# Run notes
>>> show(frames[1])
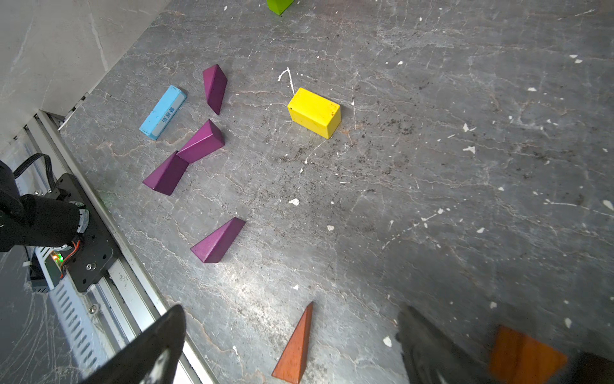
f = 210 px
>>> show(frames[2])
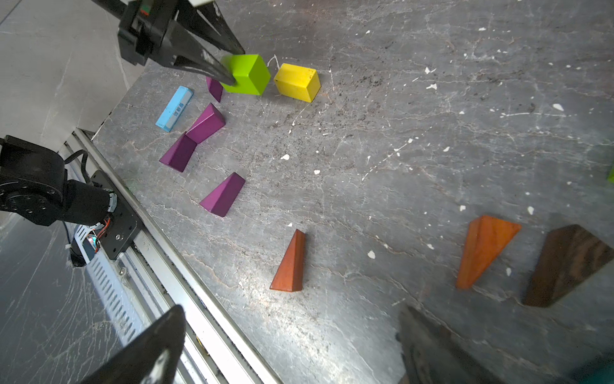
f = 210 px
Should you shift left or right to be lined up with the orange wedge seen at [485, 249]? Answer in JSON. {"result": "right"}
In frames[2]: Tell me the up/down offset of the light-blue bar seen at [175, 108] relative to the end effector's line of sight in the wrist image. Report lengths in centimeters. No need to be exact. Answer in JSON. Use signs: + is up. {"up_cm": 4}
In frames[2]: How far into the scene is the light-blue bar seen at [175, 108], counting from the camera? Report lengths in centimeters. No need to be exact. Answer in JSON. {"result_cm": 40}
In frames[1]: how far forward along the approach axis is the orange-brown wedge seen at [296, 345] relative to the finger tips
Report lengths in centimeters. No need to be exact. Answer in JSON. {"result_cm": 5}
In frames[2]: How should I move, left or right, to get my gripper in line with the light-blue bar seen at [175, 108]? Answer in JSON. {"result": "left"}
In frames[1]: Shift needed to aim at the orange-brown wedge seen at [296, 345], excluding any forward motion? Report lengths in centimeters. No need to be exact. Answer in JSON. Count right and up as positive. {"right_cm": 0, "up_cm": -11}
